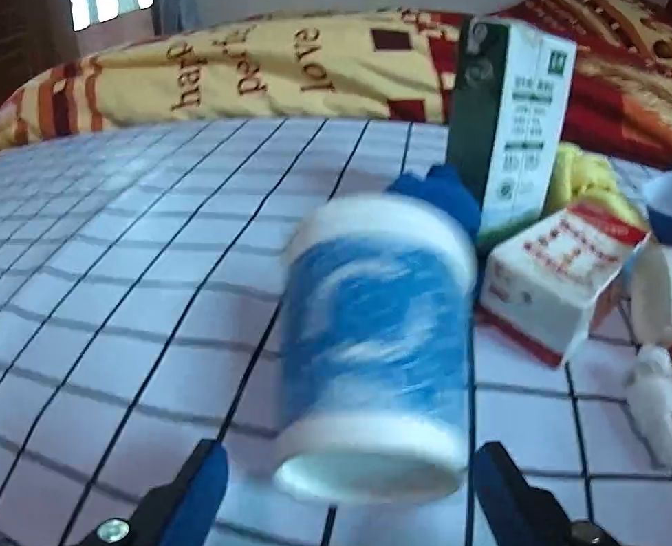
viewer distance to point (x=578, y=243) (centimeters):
19
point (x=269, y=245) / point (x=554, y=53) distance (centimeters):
19
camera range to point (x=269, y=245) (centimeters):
25
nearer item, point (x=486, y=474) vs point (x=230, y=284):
point (x=486, y=474)
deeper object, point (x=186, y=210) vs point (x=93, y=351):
point (x=186, y=210)
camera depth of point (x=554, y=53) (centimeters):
17
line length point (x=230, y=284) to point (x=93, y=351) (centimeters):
8
